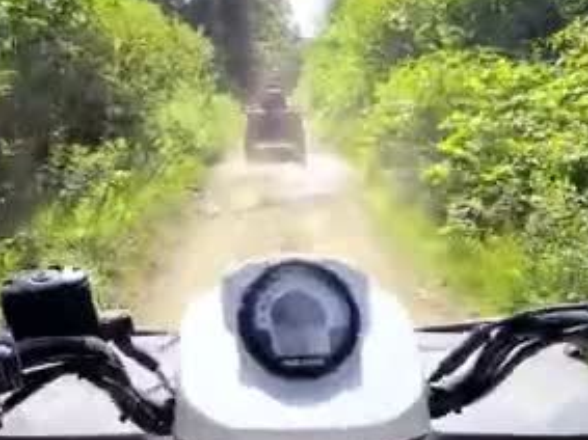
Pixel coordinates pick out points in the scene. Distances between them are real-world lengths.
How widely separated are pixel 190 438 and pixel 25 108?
52.6ft

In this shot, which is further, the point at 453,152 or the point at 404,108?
the point at 404,108

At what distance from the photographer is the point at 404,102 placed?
2017 centimetres

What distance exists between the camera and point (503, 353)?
93.1 inches

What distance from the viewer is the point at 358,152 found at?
2818cm

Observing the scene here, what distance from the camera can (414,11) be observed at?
2835 centimetres

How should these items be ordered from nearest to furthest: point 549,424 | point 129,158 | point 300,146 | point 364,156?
point 549,424 → point 129,158 → point 364,156 → point 300,146

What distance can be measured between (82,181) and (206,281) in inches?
156

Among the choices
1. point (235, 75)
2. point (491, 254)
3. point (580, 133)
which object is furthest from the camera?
point (235, 75)

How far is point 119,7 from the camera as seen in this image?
27994mm

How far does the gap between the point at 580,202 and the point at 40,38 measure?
1022 cm

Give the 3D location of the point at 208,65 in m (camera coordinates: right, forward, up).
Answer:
(-3.02, 50.34, 5.48)

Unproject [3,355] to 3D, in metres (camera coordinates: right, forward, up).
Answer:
(-0.43, 2.10, -0.20)

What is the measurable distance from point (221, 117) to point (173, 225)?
20718 mm

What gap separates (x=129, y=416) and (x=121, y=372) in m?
0.07

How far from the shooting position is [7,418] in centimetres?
276

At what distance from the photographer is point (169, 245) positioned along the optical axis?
17.2 meters

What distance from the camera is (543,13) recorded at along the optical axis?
63.9 ft

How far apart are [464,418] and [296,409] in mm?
1001

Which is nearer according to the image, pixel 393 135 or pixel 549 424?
pixel 549 424

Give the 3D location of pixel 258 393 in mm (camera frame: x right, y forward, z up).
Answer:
(-46, 1842, -225)

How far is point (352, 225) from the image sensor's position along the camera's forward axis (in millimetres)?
19387

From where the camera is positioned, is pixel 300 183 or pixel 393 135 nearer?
pixel 393 135
